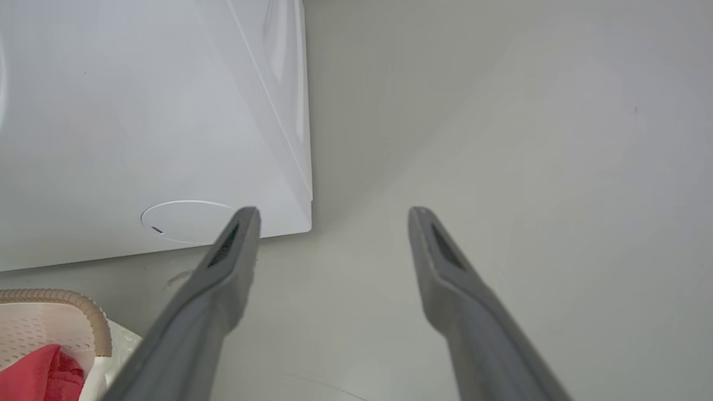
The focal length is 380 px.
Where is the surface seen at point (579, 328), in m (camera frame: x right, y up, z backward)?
(0.223, -0.128, -0.392)

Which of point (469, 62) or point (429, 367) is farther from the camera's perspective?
point (469, 62)

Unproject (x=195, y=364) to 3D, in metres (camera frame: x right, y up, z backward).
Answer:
(-0.029, -0.030, -0.065)

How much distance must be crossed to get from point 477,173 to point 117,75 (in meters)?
0.411

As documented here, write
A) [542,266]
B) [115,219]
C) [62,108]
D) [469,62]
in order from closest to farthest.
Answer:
[62,108] → [115,219] → [542,266] → [469,62]

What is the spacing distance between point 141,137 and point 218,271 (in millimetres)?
235

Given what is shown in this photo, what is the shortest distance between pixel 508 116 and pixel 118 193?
0.486m

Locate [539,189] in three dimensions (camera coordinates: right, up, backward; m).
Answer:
(0.221, 0.014, -0.474)

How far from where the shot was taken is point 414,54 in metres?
0.617

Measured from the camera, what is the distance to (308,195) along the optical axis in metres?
0.440

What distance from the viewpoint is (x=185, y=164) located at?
30.6 centimetres

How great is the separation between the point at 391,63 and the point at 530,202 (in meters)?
0.309

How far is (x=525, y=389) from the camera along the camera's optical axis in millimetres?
65

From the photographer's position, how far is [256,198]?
0.368 metres

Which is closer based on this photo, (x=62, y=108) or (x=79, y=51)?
(x=79, y=51)

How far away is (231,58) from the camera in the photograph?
23.8 centimetres

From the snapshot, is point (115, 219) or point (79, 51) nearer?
point (79, 51)

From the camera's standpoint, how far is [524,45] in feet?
1.953

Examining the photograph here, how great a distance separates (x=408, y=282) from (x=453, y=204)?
0.378ft

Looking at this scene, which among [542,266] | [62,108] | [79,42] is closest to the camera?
[79,42]

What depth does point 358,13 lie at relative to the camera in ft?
2.263

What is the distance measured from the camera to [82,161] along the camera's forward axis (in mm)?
286

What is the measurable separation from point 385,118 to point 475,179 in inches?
6.24
